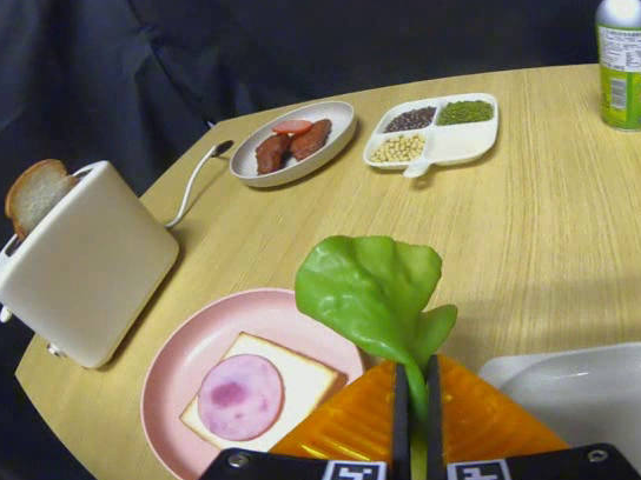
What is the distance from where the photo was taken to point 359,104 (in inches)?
24.20

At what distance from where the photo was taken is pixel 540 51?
499 mm

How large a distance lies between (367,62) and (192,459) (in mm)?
801

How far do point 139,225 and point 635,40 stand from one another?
1.824 ft

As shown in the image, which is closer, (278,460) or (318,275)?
(278,460)

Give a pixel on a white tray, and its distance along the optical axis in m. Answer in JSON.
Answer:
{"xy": [632, 399], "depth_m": 0.144}

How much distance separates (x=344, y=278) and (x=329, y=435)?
7.1 cm

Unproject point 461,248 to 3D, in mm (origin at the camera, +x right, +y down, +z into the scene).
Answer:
(114, 10, 302)

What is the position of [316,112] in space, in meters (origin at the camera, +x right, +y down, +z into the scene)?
(-0.014, -0.240, 0.612)

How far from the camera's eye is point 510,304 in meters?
0.246

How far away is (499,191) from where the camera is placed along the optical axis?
1.068ft

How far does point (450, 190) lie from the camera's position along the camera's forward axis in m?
0.356

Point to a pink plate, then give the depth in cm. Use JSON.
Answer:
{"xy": [185, 351], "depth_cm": 32.7}

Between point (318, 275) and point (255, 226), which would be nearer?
point (318, 275)

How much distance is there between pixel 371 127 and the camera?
1.726 ft

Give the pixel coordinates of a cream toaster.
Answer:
(91, 268)

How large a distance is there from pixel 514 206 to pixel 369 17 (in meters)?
0.562

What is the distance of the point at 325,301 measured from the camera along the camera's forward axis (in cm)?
14.9

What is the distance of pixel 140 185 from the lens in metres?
1.100

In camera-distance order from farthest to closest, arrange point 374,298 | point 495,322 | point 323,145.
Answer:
1. point 323,145
2. point 495,322
3. point 374,298

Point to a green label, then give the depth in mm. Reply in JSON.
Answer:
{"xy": [626, 53], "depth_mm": 222}
